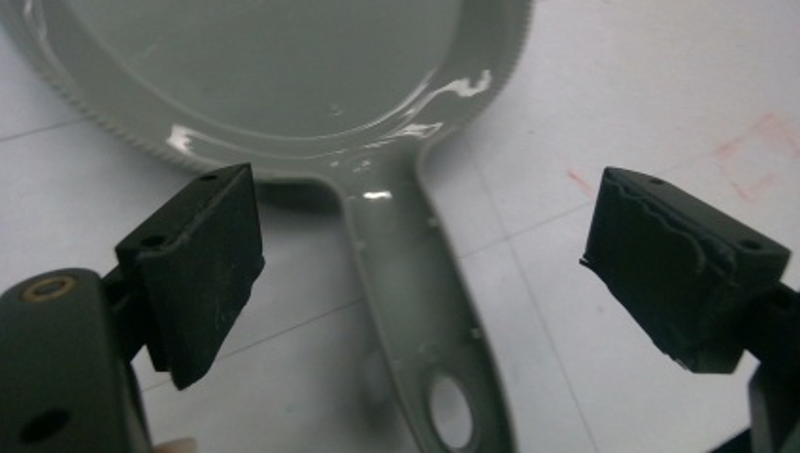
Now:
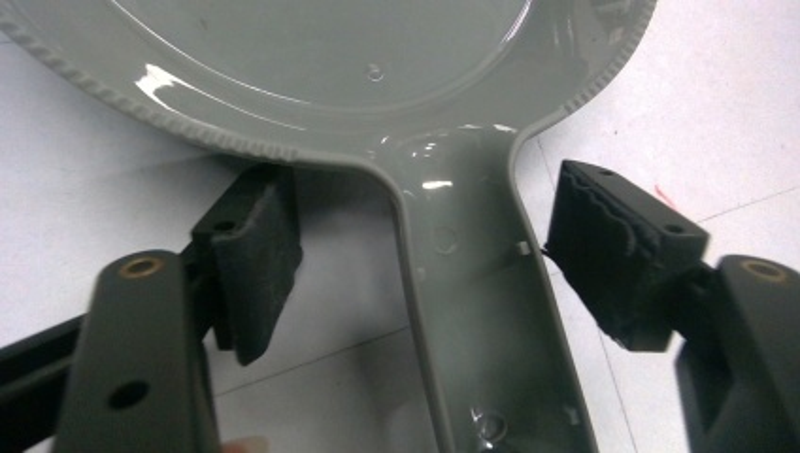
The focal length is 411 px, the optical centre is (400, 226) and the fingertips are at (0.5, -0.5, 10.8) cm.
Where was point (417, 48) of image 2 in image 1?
[365, 87]
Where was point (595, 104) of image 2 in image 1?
[510, 112]
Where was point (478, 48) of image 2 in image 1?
[412, 81]
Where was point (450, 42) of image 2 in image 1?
[390, 79]
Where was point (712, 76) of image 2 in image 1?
[610, 78]
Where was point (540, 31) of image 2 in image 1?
[456, 65]
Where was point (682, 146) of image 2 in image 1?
[589, 136]
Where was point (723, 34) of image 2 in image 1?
[617, 44]
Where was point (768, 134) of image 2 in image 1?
[664, 120]
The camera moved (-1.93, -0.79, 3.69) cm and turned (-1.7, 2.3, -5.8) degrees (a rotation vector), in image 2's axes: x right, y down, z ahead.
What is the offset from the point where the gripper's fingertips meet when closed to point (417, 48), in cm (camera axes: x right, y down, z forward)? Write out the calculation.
Same point in image 1: (365, 87)
Lens distortion: small
With the camera's turn undone = (365, 87) rotated by (1.7, -2.3, 5.8) degrees = (363, 69)
Parallax in x = 363 - 417 = -54 px
Pixels from centre = 363 - 400 = -37 px
Depth = (focal length * move right - pixels from centre * move ahead) / parallax = (411 * (-1.93) - (-37) * 3.69) / (-54) = (-793.23 - (-136.53)) / (-54) = -656.7 / (-54) = 12.2 cm
Right of the camera = (x - centre x) * depth / focal length = (417 - 400) * 12.2 / 411 = 0.5 cm
Down from the camera = (y - centre y) * depth / focal length = (48 - 226) * 12.2 / 411 = -5.3 cm
Offset = (right, down, depth) - fingertips = (0.5, -5.3, 12.2) - (0.5, -0.5, 10.8) = (0.0, -4.8, 1.4) cm
Between the fingers? no
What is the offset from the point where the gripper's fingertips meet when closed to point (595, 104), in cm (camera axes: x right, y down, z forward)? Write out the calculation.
Same point in image 1: (510, 112)
Lens distortion: small
With the camera's turn undone = (510, 112) rotated by (1.7, -2.3, 5.8) degrees = (505, 111)
Parallax in x = 505 - 595 = -90 px
Pixels from centre = 505 - 400 = 105 px
Depth = (focal length * move right - pixels from centre * move ahead) / parallax = (411 * (-1.93) - 105 * 3.69) / (-90) = (-793.23 - 387.45) / (-90) = -1180.68 / (-90) = 13.1 cm
Right of the camera = (x - centre x) * depth / focal length = (595 - 400) * 13.1 / 411 = 6.2 cm
Down from the camera = (y - centre y) * depth / focal length = (104 - 226) * 13.1 / 411 = -3.9 cm
Offset = (right, down, depth) - fingertips = (6.2, -3.9, 13.1) - (0.5, -0.5, 10.8) = (5.7, -3.4, 2.3) cm
Between the fingers? no
